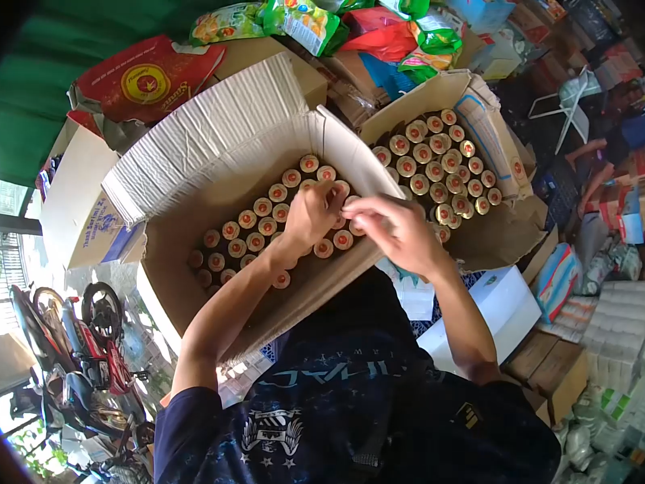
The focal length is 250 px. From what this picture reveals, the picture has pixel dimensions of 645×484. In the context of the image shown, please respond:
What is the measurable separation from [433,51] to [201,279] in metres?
0.831

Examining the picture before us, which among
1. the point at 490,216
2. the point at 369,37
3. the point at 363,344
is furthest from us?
the point at 490,216

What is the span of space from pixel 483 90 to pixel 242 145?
1.845ft

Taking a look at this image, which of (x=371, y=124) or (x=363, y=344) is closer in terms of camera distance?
(x=363, y=344)

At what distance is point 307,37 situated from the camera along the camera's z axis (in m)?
0.434

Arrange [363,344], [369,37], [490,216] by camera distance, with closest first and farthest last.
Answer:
[363,344], [369,37], [490,216]

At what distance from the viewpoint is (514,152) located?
1.500ft

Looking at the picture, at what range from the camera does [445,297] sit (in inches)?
11.93

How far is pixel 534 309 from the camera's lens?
1104 millimetres

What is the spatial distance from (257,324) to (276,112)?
1.697 feet

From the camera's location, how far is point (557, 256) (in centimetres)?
121.9

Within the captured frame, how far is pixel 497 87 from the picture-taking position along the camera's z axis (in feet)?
4.941

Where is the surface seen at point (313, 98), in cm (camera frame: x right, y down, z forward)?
(-2.7, -35.9, 54.6)

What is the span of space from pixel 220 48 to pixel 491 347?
0.927 metres

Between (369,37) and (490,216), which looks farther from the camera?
(490,216)

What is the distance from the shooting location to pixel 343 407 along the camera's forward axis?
200 mm

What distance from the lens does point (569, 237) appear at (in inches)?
53.65

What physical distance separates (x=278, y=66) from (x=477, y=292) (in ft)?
4.793

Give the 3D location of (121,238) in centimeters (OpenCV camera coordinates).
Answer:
(-57.0, -1.1, 53.2)

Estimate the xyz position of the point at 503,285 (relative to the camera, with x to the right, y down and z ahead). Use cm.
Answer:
(104.0, 25.4, 114.0)

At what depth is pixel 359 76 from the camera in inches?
19.96

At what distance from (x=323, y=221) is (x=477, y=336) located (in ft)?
1.004
